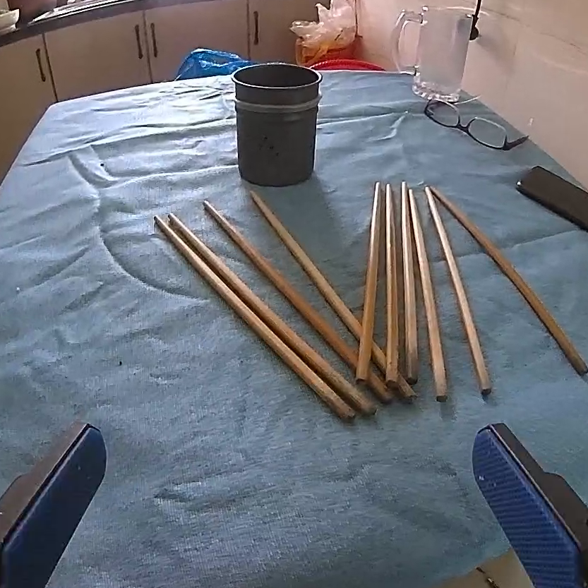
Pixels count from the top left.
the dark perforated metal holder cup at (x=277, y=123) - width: 7.3 cm
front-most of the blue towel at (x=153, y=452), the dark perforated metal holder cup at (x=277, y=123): The blue towel
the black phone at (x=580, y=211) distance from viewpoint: 39.8 cm
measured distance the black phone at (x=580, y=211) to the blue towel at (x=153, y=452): 47.3 cm
